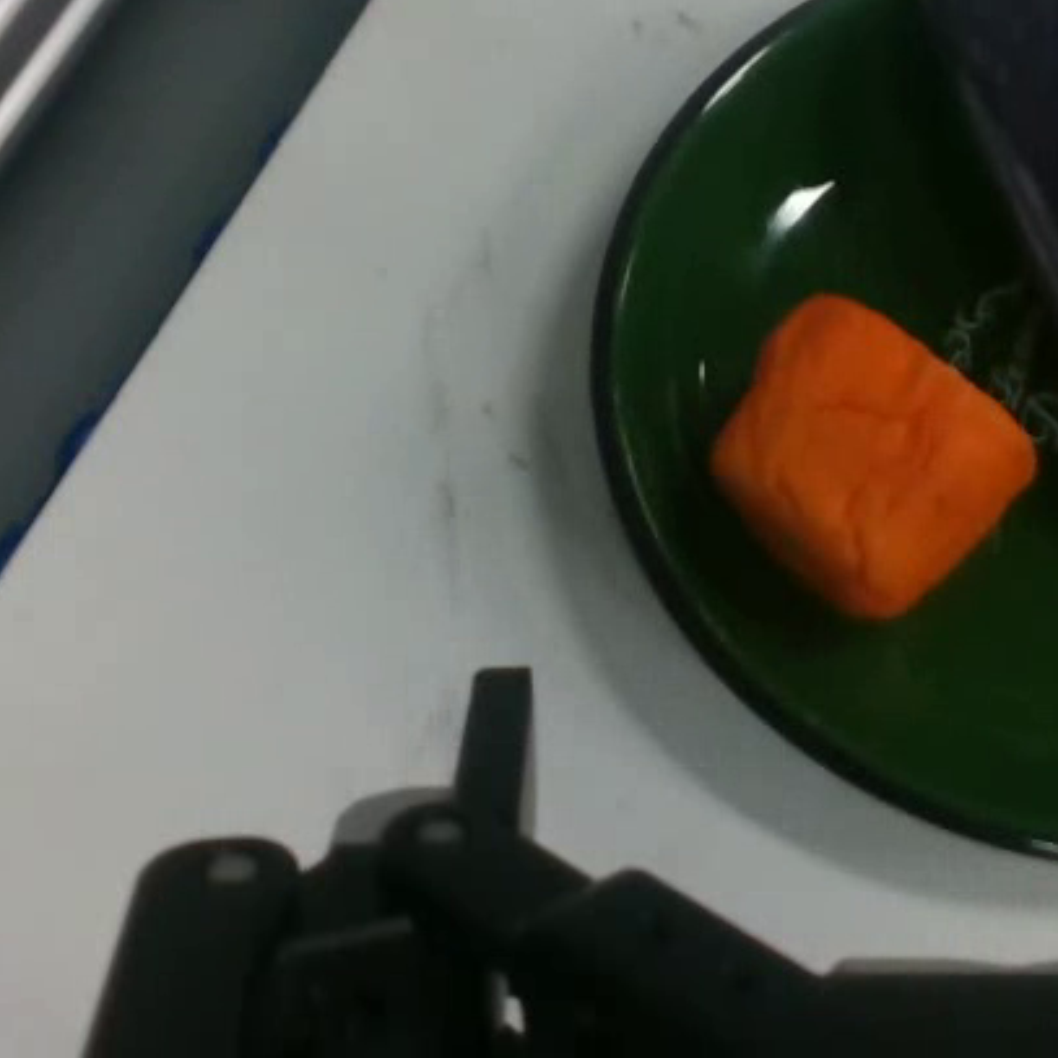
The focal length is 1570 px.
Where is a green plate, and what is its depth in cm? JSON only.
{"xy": [1046, 708], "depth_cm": 34.9}
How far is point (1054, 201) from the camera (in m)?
0.353
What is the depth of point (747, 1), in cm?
43.2
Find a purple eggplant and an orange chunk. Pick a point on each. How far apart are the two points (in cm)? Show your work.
Purple eggplant: at (1007, 3), depth ≈ 36.0 cm
Orange chunk: at (866, 461), depth ≈ 32.2 cm
Offset across the image ≈ 11.0 cm
Depth offset = 36.0 − 32.2 = 3.8 cm
Straight-line distance = √(offset across the image² + depth offset²) = √(11.0² + 3.8²) = 11.6 cm
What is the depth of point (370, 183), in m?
0.416
